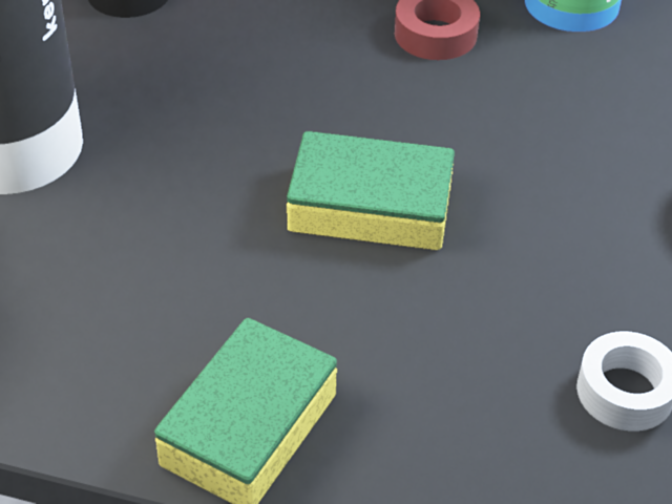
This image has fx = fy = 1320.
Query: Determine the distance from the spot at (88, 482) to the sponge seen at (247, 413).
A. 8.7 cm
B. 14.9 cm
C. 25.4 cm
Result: A
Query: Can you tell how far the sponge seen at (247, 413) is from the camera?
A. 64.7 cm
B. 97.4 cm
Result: A
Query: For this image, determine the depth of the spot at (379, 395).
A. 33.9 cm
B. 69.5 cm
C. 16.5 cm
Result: B
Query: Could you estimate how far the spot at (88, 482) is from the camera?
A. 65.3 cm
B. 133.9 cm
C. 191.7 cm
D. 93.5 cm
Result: A
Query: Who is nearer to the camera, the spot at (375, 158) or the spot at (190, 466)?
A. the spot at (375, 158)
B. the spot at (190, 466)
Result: B
